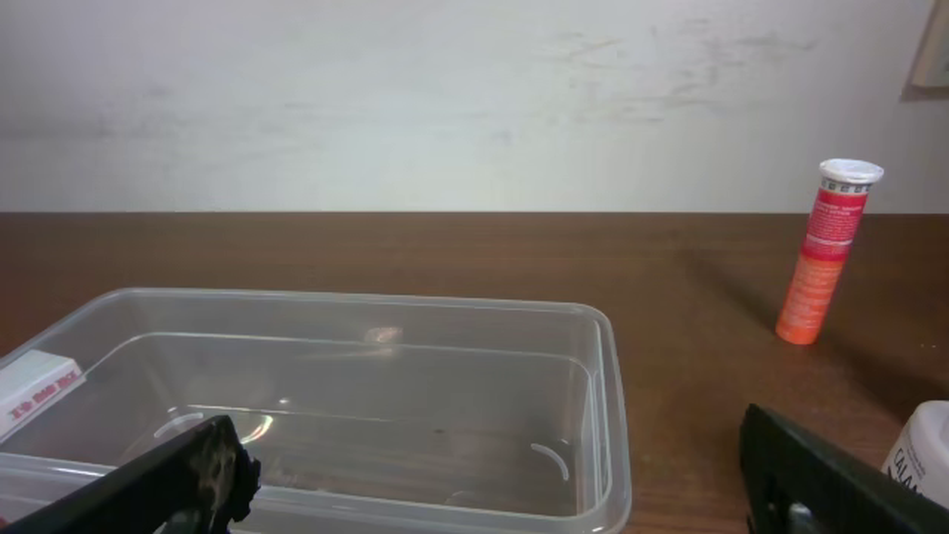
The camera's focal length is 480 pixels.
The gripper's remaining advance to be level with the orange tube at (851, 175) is twenty-three centimetres.
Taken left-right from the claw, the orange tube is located twenty-four centimetres to the right.
